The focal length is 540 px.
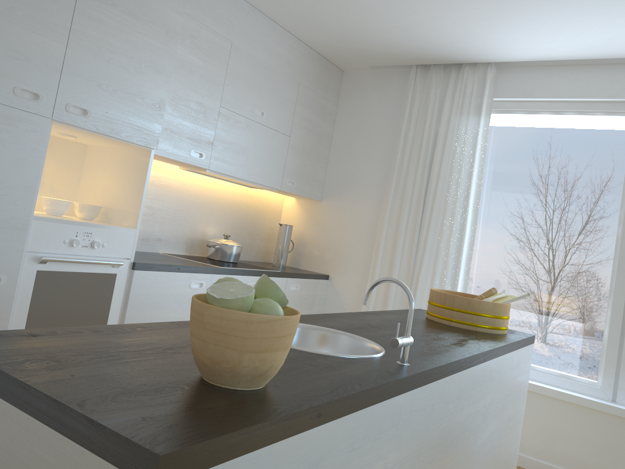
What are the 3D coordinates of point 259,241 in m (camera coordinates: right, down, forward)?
(-0.45, 0.06, 4.63)

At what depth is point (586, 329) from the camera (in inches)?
140

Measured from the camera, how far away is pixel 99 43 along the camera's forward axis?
8.07 feet

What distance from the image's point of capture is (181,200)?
382cm

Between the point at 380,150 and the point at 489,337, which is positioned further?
the point at 380,150

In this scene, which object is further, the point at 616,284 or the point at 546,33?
the point at 616,284

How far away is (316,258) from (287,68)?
1.59 meters

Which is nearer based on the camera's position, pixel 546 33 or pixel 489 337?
pixel 489 337

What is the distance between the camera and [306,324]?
1.78 m

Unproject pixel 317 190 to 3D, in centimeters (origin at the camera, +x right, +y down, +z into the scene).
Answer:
(5, -37, 456)

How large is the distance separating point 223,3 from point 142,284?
1813 mm

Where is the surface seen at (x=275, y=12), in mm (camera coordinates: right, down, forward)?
(-251, -1515, 3609)

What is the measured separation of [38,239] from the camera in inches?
94.1

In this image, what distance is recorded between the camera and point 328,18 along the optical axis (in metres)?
3.56

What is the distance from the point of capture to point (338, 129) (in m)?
4.60

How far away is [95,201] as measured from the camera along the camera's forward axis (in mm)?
3034

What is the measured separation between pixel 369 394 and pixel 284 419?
310 millimetres

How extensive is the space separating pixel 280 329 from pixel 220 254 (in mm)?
3010

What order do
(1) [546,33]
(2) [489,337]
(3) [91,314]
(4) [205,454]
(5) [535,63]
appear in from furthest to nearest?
(5) [535,63] → (1) [546,33] → (3) [91,314] → (2) [489,337] → (4) [205,454]

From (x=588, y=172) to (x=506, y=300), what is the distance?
1549mm

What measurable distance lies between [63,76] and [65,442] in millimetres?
2010

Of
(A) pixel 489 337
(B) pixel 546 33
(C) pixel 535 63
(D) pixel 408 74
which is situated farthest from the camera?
(D) pixel 408 74

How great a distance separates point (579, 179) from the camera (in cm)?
366
